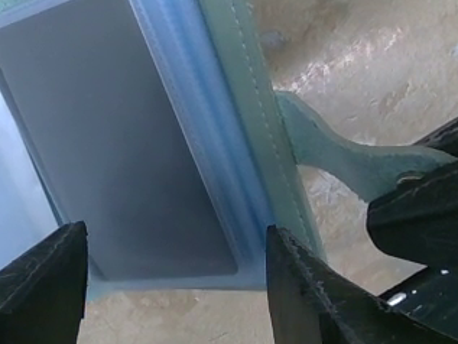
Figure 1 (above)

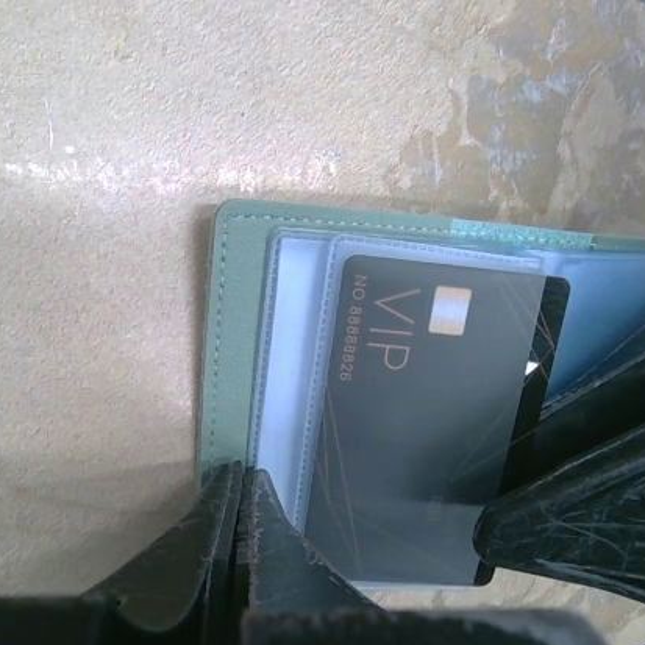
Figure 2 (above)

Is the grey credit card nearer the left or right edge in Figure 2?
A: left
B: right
B
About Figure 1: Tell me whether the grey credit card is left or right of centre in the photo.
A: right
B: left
B
